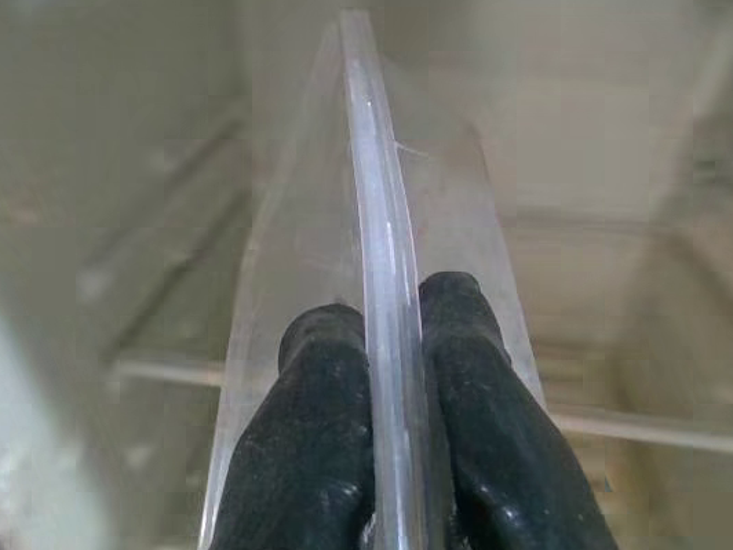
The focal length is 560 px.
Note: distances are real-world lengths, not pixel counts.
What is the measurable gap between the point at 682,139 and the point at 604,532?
449 mm

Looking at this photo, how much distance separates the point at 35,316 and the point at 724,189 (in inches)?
17.76

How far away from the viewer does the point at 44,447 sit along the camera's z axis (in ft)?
0.811

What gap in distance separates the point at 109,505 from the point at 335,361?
29.4 cm

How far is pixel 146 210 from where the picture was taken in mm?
322

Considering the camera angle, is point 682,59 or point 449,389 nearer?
point 449,389

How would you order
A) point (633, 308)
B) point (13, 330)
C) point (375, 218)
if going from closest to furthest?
point (375, 218) < point (13, 330) < point (633, 308)

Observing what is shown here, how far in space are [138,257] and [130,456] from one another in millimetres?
116

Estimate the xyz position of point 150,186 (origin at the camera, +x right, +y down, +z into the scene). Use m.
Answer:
(-0.127, -0.052, 0.327)

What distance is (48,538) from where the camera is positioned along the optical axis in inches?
10.09

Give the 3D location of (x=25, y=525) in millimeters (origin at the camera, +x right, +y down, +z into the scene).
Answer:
(-151, 111, 239)

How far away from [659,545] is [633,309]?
194 millimetres

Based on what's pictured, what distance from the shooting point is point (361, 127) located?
111mm

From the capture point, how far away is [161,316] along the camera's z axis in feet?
1.127

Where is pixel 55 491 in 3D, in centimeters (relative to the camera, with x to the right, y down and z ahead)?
(-14.8, 10.3, 25.8)

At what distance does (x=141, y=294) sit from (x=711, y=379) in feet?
1.260

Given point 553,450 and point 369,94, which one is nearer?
point 553,450

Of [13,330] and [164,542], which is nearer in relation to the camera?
[13,330]

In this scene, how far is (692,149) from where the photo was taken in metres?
0.437

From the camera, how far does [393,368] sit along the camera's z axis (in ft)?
0.260

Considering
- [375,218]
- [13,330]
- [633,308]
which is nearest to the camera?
[375,218]

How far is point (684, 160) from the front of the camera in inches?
17.43

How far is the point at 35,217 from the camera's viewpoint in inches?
8.96
